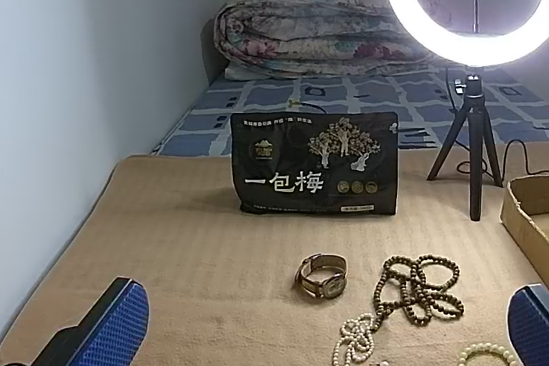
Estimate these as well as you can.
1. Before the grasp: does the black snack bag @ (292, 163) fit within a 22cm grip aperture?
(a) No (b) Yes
(b)
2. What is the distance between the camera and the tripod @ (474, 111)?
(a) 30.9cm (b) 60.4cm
(b)
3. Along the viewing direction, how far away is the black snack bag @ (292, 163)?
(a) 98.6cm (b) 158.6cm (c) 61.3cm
(c)
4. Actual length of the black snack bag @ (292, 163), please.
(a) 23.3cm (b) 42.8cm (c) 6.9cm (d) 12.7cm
(a)
